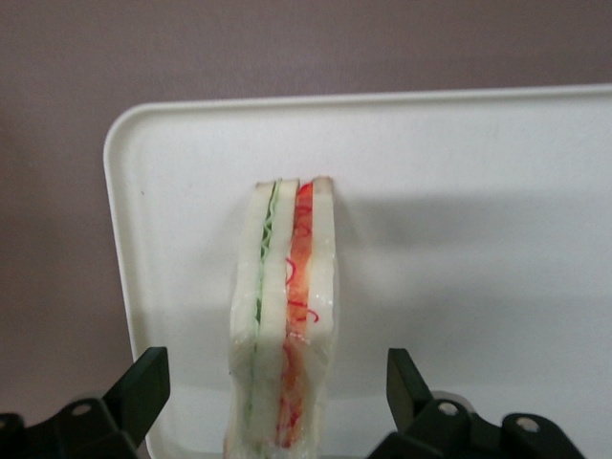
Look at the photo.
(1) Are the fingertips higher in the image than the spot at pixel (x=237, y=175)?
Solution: No.
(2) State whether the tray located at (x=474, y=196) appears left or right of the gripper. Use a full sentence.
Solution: Relative to the gripper, the tray located at (x=474, y=196) is on the right.
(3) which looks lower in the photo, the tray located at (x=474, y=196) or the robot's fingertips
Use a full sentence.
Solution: The robot's fingertips are lower in the photo.
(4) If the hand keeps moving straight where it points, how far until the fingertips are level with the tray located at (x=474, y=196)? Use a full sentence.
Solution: In the pointing direction, the distance still to close between the jaws and the tray located at (x=474, y=196) is 7.0 cm.
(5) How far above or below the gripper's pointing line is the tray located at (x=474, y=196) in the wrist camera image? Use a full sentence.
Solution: The up/down offset of the tray located at (x=474, y=196) from the tool axis, in the end effector's frame, is 6.4 cm up.
